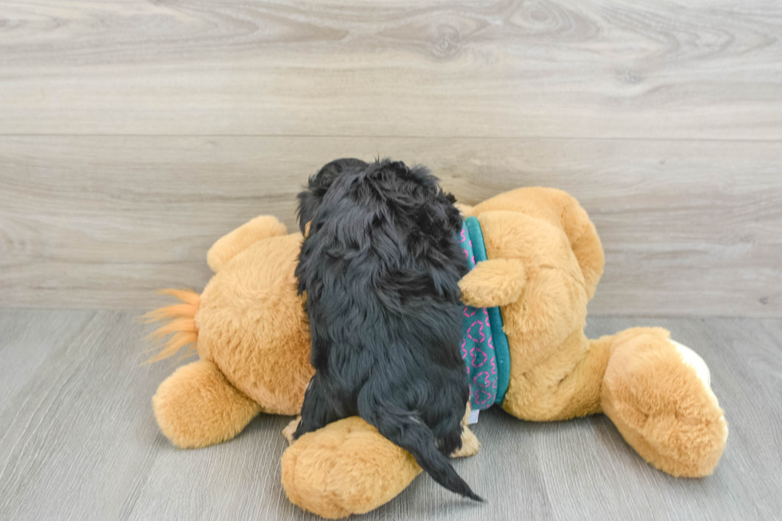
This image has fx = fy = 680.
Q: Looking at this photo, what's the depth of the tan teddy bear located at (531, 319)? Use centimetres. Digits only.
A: 50.2
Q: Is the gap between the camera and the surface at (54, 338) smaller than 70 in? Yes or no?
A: Yes.
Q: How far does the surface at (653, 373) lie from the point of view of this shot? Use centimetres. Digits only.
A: 49.9
